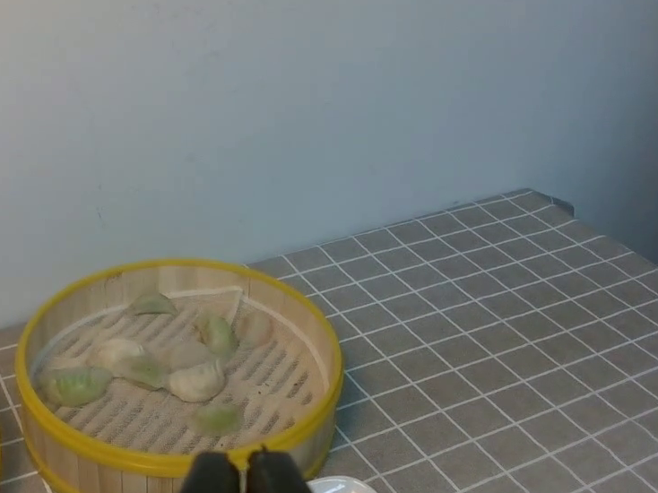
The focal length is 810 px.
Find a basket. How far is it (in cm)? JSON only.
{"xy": [114, 447], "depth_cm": 54.9}
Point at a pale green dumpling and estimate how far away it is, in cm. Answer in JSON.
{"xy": [74, 386], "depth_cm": 63.5}
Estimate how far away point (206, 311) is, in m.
0.73
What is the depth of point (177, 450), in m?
0.61
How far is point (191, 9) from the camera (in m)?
0.69
